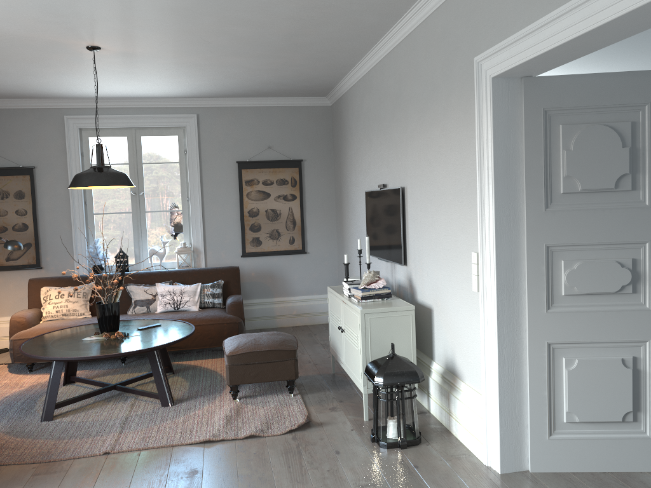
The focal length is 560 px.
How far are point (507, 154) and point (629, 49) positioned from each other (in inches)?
122

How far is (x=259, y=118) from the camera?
6676mm

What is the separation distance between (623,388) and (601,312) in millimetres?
412

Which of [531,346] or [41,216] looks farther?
[41,216]

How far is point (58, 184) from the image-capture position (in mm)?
6306

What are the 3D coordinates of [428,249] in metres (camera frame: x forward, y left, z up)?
(3.89, -0.71, -0.06)

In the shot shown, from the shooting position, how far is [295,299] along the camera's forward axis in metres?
6.85

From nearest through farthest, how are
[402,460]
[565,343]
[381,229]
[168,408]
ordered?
[565,343] < [402,460] < [168,408] < [381,229]

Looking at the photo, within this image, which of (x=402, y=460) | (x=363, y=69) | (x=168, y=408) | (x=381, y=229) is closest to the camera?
(x=402, y=460)

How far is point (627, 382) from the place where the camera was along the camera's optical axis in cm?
291

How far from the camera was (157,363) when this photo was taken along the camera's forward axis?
4217 mm

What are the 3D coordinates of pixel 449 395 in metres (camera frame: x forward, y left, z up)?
(3.54, -0.78, -0.98)

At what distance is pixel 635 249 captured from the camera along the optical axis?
288 cm

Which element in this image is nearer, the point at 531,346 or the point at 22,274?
the point at 531,346

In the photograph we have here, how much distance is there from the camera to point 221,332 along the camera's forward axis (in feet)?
17.7

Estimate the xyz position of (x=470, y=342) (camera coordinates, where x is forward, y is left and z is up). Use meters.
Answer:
(3.29, -0.85, -0.60)

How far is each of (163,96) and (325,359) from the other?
11.2 ft

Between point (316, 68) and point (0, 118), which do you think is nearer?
point (316, 68)

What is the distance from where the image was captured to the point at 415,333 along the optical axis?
381 centimetres

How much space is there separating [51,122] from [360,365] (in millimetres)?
4623

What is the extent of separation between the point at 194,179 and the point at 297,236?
1381mm

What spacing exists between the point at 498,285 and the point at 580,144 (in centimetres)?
82

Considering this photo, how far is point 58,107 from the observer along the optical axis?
6.25 m
